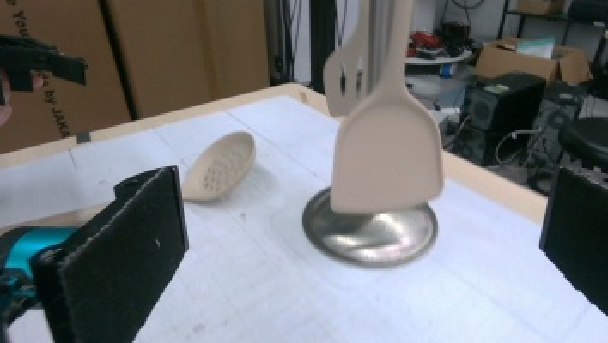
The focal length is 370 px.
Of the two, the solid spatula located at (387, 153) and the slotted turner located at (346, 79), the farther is the slotted turner.
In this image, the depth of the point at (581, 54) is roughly 2275 millimetres.
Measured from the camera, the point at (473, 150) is 1694 millimetres away.
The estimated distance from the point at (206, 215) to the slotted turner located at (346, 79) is 217 millimetres.
